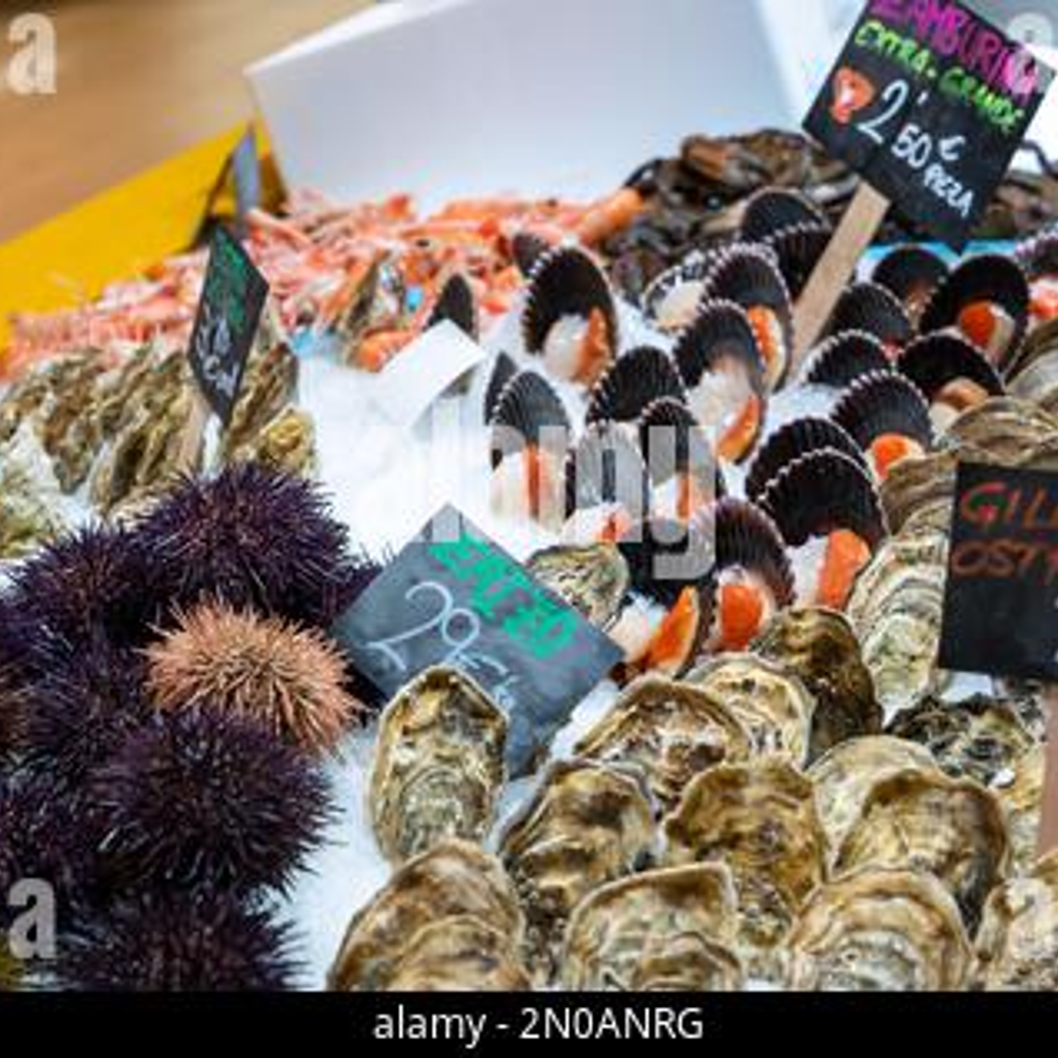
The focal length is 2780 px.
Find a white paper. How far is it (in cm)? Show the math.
Pixel: (424, 374)
Endpoints: (384, 414), (467, 337)
Apparent size = √((467 - 384)² + (414 - 337)²) = 113 px
Physical size ≈ 6.6 cm
Depth = focal length · physical size / apparent size = 2780 · 6.6 / 113 = 162.4 cm
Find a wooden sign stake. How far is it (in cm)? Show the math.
Pixel: (836, 267)
Endpoints: (793, 367), (876, 191)
Apparent size = √((876 - 793)² + (367 - 191)²) = 195 px
Physical size ≈ 11.9 cm
Depth = focal length · physical size / apparent size = 2780 · 11.9 / 195 = 169.7 cm
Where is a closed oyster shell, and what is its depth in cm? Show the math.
Pixel: (756, 846)
Endpoints: (733, 766), (780, 976)
Apparent size = √((780 - 733)² + (976 - 766)²) = 215 px
Physical size ≈ 8.7 cm
Depth = focal length · physical size / apparent size = 2780 · 8.7 / 215 = 112.5 cm
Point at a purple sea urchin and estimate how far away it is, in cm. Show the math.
Pixel: (204, 806)
Endpoints: (91, 820), (327, 793)
Apparent size = √((327 - 91)² + (820 - 793)²) = 238 px
Physical size ≈ 9.5 cm
Depth = focal length · physical size / apparent size = 2780 · 9.5 / 238 = 111.0 cm
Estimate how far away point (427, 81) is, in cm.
208.7
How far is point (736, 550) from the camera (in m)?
1.386
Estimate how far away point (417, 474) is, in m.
1.568
